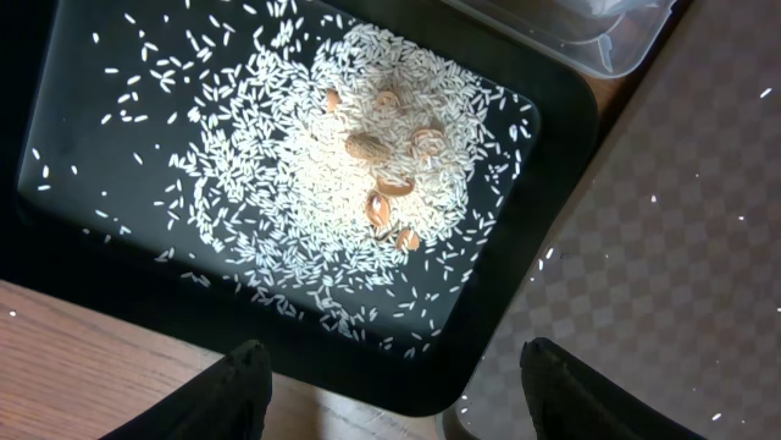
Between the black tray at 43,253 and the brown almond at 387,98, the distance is 19.4 centimetres.
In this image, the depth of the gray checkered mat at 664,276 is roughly 23.7 centimetres.
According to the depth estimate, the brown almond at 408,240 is 22.3 centimetres from the camera.
